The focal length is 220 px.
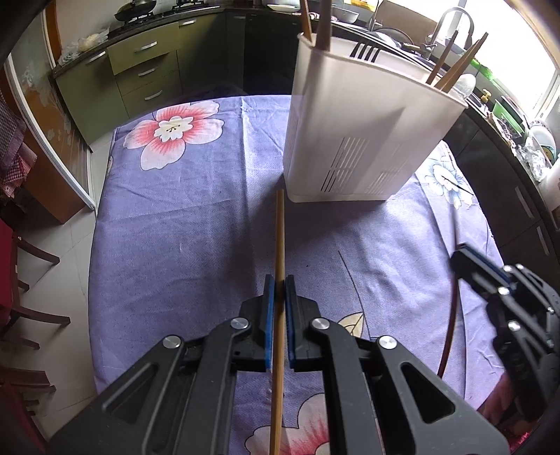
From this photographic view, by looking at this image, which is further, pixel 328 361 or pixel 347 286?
pixel 347 286

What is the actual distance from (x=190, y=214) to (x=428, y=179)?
0.35 m

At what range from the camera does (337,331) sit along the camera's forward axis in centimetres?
7.4

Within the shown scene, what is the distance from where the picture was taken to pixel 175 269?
0.18m

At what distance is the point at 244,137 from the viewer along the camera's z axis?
0.879 feet

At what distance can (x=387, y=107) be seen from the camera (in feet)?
0.38

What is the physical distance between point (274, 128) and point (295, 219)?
148 millimetres

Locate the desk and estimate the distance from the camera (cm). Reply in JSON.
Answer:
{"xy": [174, 228], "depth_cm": 20.1}

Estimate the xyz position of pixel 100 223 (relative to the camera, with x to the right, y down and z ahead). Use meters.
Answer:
(-0.215, -0.007, 0.194)

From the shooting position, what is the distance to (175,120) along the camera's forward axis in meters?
0.28

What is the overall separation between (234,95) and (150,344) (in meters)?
1.83

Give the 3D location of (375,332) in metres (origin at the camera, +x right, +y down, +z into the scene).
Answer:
(0.093, 0.098, 0.174)

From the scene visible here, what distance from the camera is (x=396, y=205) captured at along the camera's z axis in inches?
9.61

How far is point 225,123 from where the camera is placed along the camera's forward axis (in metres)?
0.28

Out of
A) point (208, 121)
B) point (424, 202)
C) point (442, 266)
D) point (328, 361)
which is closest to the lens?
point (328, 361)

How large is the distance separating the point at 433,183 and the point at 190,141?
0.37 m

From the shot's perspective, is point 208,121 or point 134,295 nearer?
point 134,295

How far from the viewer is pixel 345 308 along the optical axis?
0.600 feet
